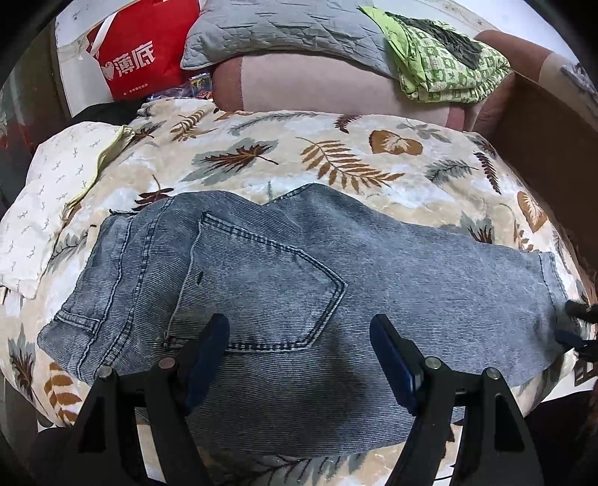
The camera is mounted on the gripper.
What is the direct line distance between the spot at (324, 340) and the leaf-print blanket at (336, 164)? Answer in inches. 10.6 inches
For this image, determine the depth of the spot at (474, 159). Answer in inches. 16.0 inches
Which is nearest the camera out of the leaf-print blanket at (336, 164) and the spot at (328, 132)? the leaf-print blanket at (336, 164)
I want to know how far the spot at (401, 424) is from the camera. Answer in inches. 4.3 inches
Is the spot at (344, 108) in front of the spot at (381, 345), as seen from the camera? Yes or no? no
